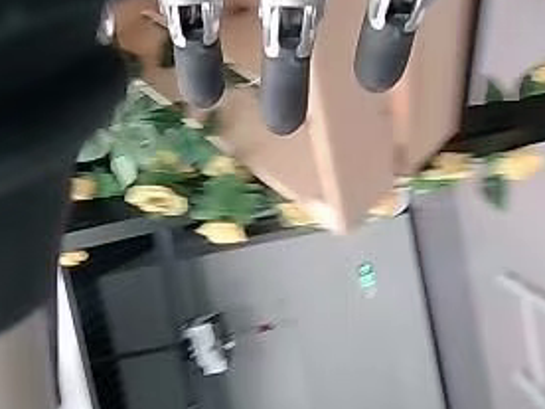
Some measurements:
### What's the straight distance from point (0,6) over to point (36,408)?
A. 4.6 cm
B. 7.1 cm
B

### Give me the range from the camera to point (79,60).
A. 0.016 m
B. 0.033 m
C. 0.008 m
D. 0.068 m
D

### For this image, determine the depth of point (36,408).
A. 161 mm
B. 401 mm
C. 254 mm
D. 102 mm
D

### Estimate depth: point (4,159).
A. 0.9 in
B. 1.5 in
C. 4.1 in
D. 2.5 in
D

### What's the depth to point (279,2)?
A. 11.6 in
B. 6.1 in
B

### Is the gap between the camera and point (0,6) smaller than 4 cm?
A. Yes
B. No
B

